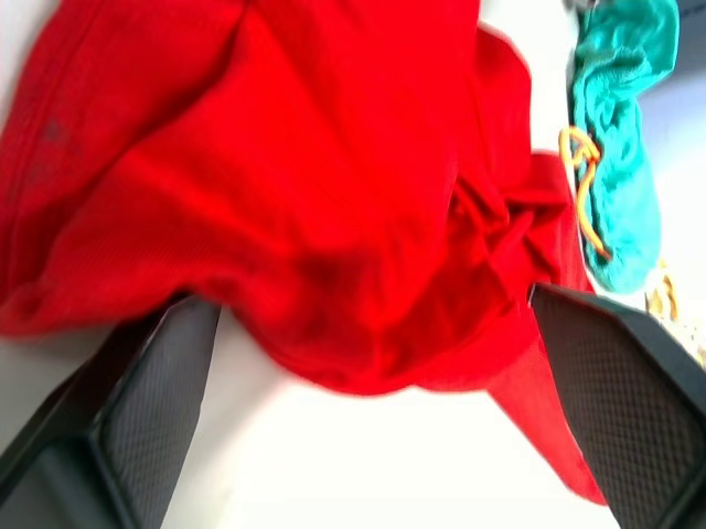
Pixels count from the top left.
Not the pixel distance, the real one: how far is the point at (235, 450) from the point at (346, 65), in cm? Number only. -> 9.5
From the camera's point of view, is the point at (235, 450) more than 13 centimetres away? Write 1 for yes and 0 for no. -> 0
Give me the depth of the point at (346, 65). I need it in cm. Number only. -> 10.4
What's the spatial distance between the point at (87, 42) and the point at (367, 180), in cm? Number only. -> 6.4
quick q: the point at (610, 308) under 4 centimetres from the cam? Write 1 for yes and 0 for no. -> 0
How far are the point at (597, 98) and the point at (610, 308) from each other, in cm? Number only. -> 39.2
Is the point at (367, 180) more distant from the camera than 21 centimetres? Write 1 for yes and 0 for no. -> 0
